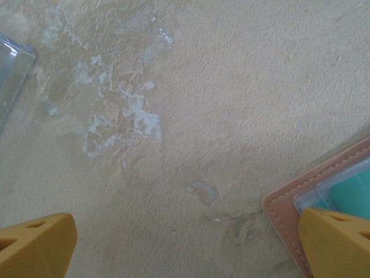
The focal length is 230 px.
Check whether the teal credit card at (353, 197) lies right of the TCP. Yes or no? Yes
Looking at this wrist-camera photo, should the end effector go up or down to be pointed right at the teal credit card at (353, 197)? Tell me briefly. The gripper should go up.
